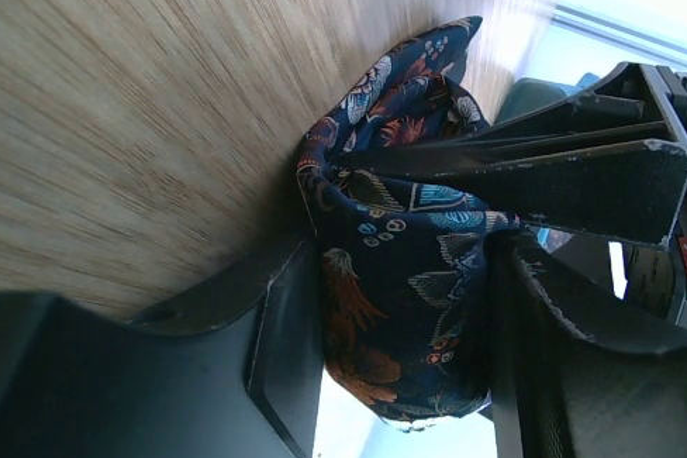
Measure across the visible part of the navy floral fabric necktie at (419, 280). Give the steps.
Actual size ≈ 9.0 cm
Edges: (385, 56), (441, 416)
Size in pixels = sqrt((441 - 385)^2 + (416 - 56)^2) = 364 px
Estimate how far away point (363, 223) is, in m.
0.108
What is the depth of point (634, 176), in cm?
11.4
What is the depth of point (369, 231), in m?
0.108
